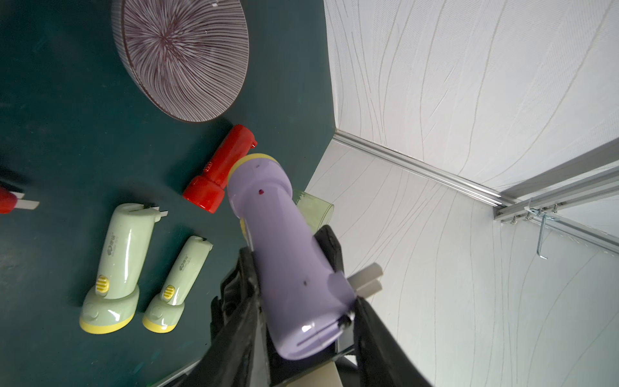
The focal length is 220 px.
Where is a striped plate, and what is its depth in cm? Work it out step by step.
Pixel: (182, 56)
Edges: (121, 61), (248, 61)
Apparent span = 248 - 121 = 127 px
Actual span ≈ 10.8 cm
Distance from the camera = focal length × actual span / apparent span = 220 × 10.8 / 127 = 18.7 cm
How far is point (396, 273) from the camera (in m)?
0.651
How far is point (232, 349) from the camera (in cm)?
6.6
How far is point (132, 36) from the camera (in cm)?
16.6
